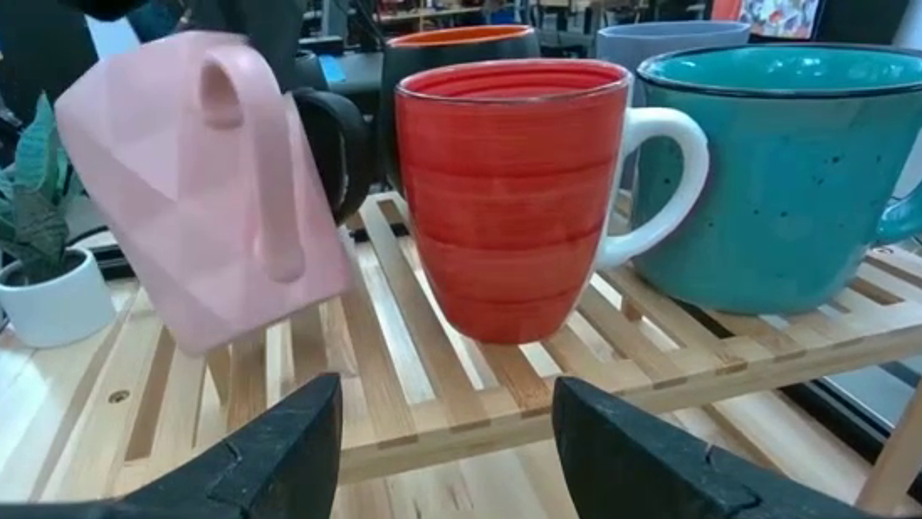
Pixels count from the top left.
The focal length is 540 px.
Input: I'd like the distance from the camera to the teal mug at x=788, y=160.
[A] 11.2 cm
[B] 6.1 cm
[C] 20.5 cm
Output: C
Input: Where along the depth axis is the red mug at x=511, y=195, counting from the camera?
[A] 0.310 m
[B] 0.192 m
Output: B
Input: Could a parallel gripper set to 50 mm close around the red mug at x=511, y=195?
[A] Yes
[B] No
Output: B
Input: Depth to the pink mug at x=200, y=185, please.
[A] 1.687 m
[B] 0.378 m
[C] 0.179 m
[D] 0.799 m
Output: C
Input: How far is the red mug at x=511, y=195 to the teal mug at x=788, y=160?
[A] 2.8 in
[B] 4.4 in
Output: B
